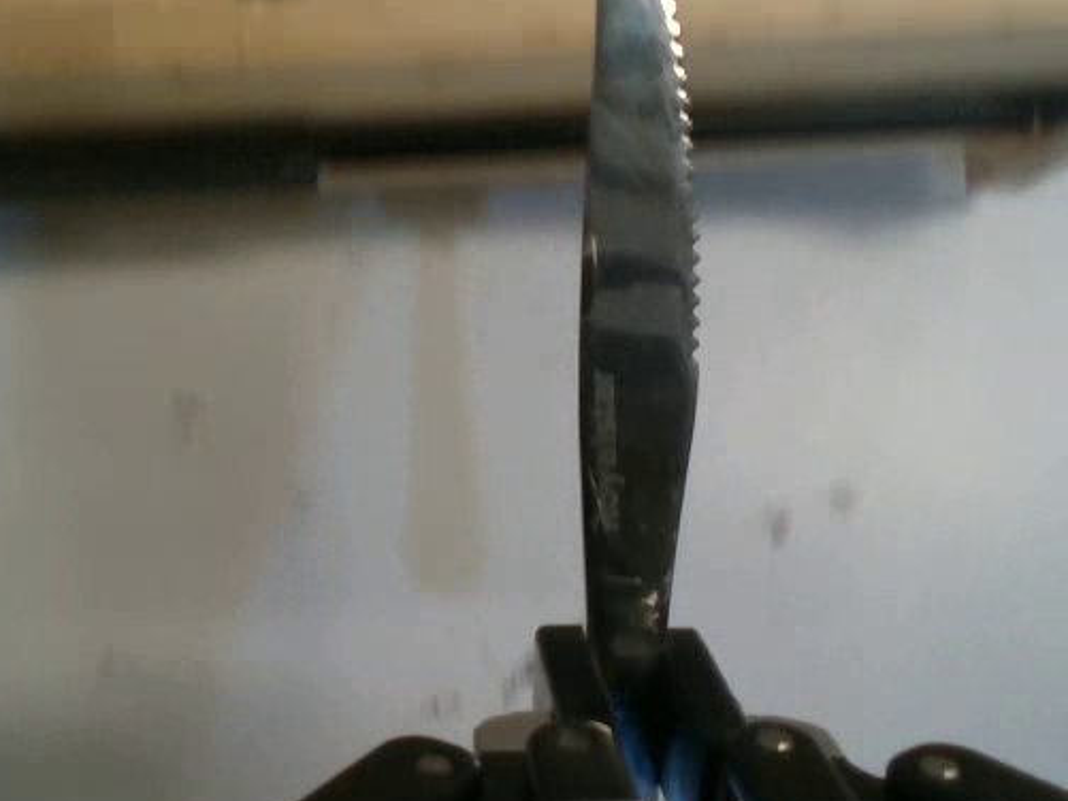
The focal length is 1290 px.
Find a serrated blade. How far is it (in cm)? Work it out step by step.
Pixel: (638, 371)
Edges: (580, 332), (693, 332)
Size in the image = 693 - 580 = 113 px
Actual size ≈ 1.4 cm
Distance = focal length · actual size / size in the image = 1290 · 1.4 / 113 = 16.0 cm
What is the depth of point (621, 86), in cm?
15.8
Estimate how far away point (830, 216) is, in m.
0.39
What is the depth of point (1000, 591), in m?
0.38
